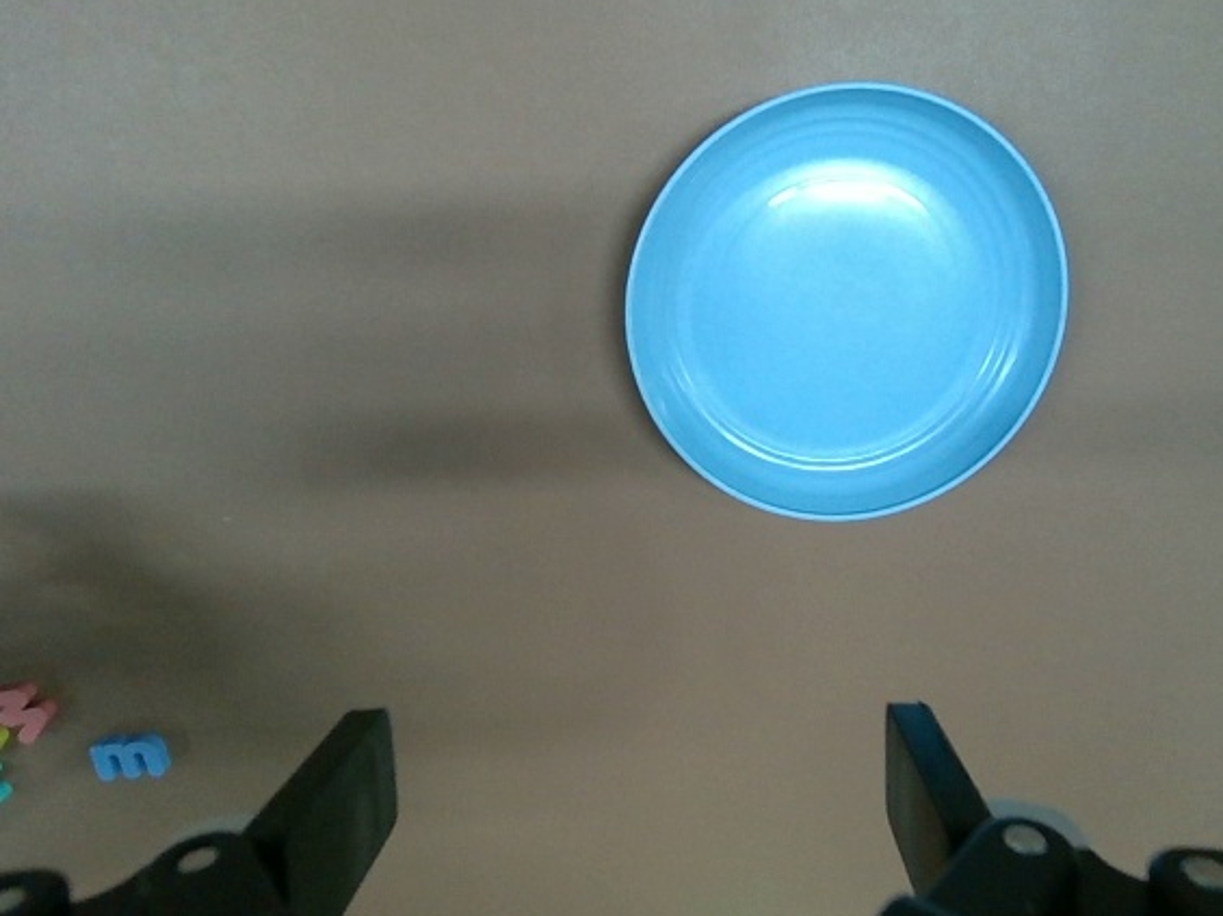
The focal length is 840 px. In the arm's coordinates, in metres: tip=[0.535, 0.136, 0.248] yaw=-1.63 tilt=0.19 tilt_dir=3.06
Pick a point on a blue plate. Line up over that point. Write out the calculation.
Blue plate: pixel (849, 289)
Going straight down, the gripper lands at: (669, 386)
Gap right in the image ~ 0.085 m
Gap up in the image ~ 0.042 m
Image right, in the arm's axes = (cos(yaw), sin(yaw)) = (cos(-1.63), sin(-1.63)) = (-0.059, -0.998)
Image up, in the arm's axes = (-sin(yaw), cos(yaw)) = (0.998, -0.059)
Move = gap right * image right + gap up * image up = 0.085 * (-0.059, -0.998) + 0.042 * (0.998, -0.059) = (0.037, -0.087) m
Goal = tip + move = (0.535, 0.136) + (0.037, -0.087) = (0.572, 0.049) m
Length of the move = sqrt(0.037**2 + (-0.087)**2) = 0.095 m
Already lined up (within 0.02 m)? 0.095 >= 0.02, so no
